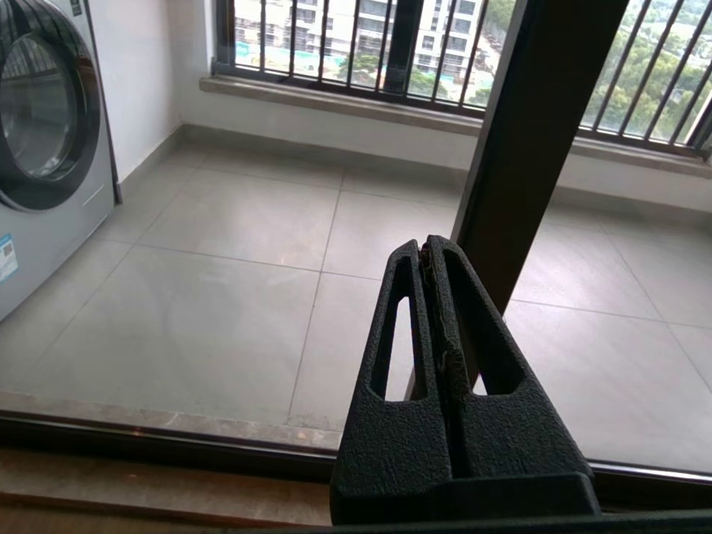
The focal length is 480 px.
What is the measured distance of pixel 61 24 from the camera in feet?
3.684

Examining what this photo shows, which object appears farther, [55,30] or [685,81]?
[685,81]

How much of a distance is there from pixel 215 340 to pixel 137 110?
3.088 feet

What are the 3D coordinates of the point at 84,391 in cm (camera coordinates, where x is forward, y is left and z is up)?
(108.1, 60.2, -27.6)

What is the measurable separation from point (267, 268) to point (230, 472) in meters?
0.658

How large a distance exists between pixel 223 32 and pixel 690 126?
220.8 centimetres

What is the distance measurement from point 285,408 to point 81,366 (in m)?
0.480

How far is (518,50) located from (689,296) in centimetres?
164.6

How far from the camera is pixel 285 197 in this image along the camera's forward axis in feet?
5.850

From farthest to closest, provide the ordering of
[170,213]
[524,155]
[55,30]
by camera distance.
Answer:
[170,213] > [55,30] > [524,155]

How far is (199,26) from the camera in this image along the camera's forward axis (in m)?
1.875

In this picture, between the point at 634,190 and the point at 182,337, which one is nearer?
the point at 182,337

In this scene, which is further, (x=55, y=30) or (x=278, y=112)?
(x=278, y=112)

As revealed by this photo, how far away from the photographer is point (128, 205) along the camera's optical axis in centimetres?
162.3

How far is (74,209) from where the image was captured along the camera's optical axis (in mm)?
1306

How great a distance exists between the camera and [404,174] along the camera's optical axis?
2043 mm

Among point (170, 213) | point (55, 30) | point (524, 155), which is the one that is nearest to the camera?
point (524, 155)

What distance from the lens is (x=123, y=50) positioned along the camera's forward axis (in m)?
1.529

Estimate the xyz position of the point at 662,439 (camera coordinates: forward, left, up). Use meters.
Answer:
(1.198, -0.811, -0.457)

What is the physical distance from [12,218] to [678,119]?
2623 millimetres

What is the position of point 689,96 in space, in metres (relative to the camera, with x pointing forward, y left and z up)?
(2.111, -1.555, 0.799)

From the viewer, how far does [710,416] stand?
1.276 m

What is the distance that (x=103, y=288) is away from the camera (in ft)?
4.343
